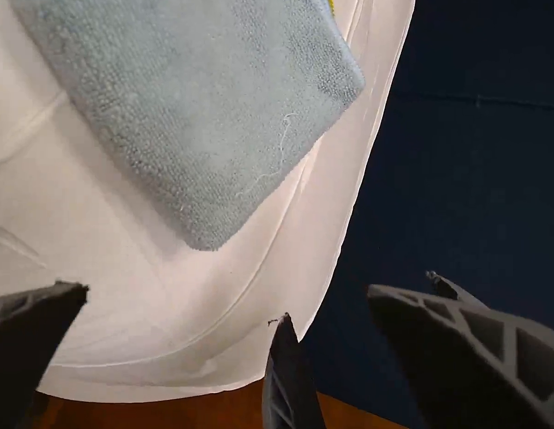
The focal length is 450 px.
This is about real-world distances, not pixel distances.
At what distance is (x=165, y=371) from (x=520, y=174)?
1.19 meters

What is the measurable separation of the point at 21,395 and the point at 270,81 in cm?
16.1

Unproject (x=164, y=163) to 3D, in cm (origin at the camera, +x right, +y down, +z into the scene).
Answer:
(-4.4, -2.0, 17.4)

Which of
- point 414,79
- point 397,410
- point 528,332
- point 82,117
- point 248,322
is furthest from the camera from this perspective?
point 414,79

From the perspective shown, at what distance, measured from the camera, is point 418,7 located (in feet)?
5.36

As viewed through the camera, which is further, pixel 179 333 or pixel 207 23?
pixel 179 333

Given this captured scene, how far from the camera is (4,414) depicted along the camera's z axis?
7.4 centimetres

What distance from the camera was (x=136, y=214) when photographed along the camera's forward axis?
0.652 feet

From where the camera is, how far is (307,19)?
0.20 m

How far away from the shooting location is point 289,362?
22.8 centimetres

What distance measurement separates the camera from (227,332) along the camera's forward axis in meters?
0.35

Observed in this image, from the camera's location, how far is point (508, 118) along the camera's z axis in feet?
4.33

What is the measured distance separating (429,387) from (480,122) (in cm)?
142.3

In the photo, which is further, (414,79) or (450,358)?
(414,79)

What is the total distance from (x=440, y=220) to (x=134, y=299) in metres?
1.17

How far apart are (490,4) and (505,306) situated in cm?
106.6

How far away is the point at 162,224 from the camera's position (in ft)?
0.71

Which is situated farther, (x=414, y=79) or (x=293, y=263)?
(x=414, y=79)

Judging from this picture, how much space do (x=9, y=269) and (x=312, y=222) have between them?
0.30 meters

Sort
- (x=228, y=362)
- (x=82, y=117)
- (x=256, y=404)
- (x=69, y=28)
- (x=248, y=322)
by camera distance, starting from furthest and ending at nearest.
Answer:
(x=256, y=404) → (x=228, y=362) → (x=248, y=322) → (x=82, y=117) → (x=69, y=28)

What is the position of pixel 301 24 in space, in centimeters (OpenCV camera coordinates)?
(1.3, -8.9, 20.4)

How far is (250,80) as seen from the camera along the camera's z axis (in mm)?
191

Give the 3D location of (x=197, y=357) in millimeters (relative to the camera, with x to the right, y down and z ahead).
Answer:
(-60, 113, 352)
